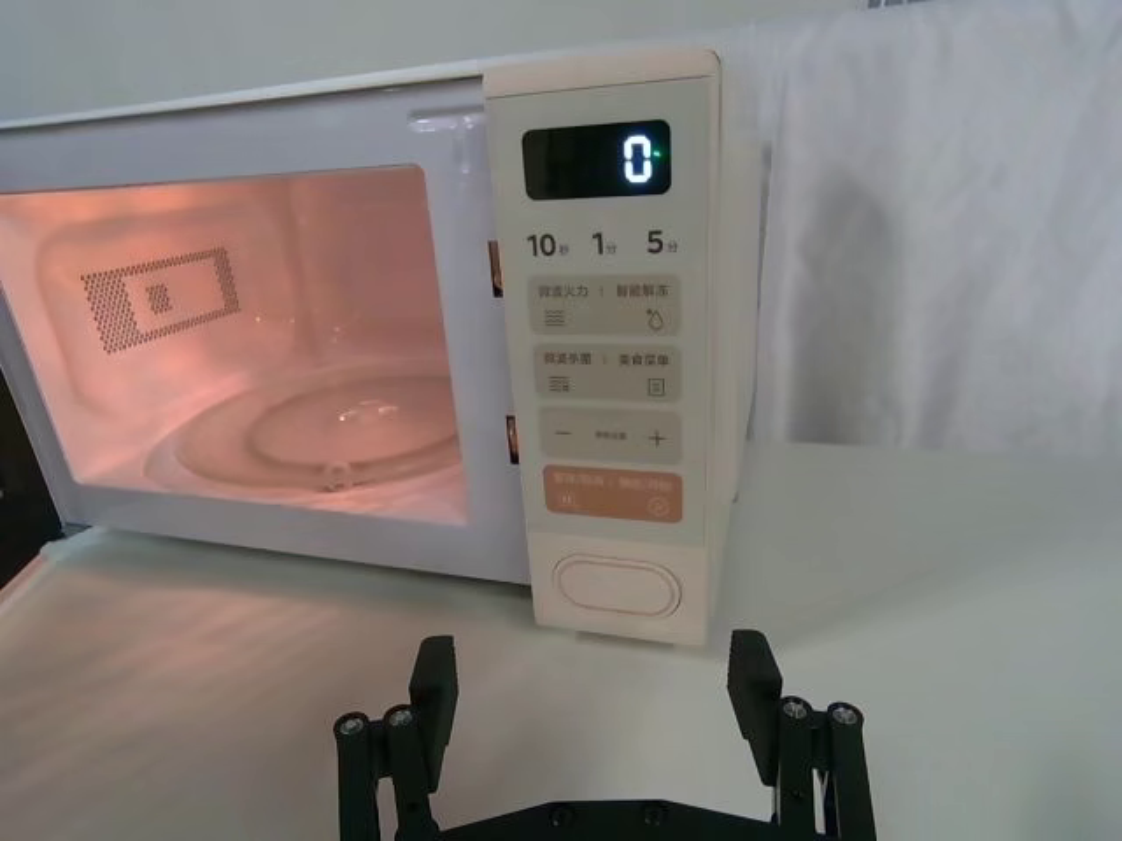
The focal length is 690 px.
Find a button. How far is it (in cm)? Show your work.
Pixel: (616, 587)
Edges: (552, 577), (681, 593)
Size in the image = sqrt((681 - 552)**2 + (593 - 577)**2) = 130 px
True size ~ 5.8 cm
Distance = focal length * true size / size in the image = 690 * 5.8 / 130 = 30.8 cm
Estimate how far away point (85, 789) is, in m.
0.276
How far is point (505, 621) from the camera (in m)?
0.354
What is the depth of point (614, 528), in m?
0.295
